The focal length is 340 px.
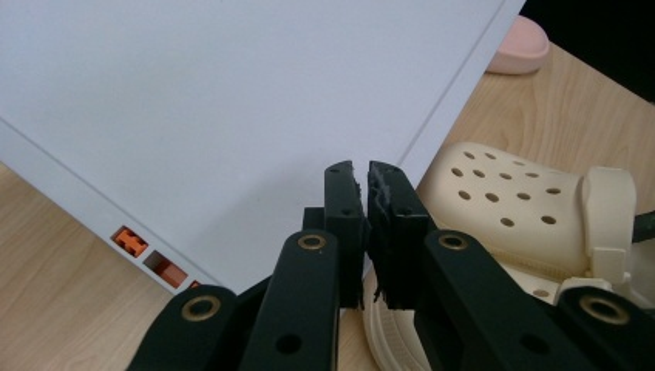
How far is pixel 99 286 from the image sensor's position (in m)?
0.242

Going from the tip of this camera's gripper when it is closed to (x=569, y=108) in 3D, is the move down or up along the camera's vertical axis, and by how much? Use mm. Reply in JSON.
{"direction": "up", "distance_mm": 96}

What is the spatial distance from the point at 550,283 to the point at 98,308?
0.324m

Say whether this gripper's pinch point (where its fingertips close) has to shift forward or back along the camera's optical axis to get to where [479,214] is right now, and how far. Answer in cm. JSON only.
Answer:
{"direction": "forward", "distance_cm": 13.7}

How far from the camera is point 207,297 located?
0.199 feet

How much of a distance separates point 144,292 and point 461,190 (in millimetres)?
247

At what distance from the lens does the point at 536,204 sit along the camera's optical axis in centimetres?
24.5

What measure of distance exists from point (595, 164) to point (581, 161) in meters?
0.018

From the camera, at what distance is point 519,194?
25.3 centimetres

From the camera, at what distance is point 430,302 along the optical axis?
7.6cm

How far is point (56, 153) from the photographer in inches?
5.85

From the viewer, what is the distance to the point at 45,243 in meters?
0.248

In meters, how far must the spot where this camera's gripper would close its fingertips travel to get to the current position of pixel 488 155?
0.208

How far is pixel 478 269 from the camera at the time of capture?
0.064 metres

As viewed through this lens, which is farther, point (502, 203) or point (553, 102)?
point (553, 102)

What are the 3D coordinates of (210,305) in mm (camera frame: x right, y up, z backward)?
(-21, -22, -60)

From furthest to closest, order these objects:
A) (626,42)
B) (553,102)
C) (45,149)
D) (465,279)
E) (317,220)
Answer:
1. (626,42)
2. (553,102)
3. (45,149)
4. (317,220)
5. (465,279)

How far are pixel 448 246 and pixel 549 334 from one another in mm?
25

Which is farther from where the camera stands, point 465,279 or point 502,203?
point 502,203

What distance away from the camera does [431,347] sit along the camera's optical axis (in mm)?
72

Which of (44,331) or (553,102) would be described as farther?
(553,102)

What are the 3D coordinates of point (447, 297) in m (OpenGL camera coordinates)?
(0.022, -0.021, -0.062)

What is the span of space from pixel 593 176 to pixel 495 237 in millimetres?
78

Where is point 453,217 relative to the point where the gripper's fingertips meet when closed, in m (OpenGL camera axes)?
(0.084, -0.022, -0.140)

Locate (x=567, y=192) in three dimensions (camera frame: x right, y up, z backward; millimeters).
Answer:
(175, -5, -243)

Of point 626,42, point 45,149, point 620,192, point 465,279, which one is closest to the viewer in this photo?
point 465,279

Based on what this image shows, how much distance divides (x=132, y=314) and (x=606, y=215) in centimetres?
33.2
